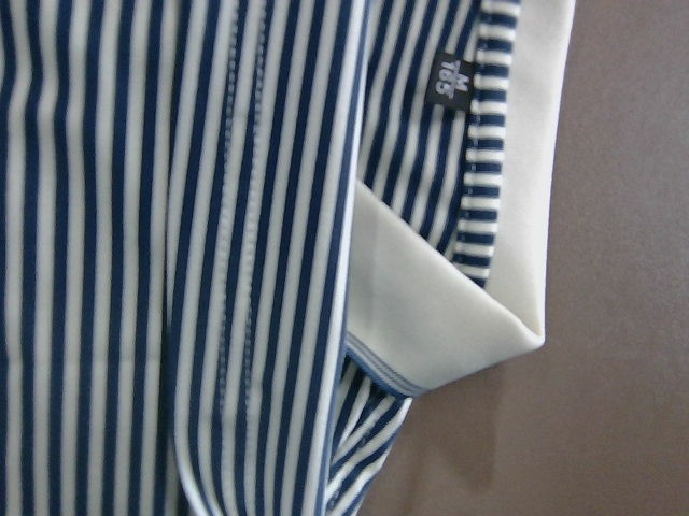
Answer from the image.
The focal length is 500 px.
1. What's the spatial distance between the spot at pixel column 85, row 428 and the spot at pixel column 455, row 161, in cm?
12.1
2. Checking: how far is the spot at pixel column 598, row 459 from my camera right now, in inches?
6.8
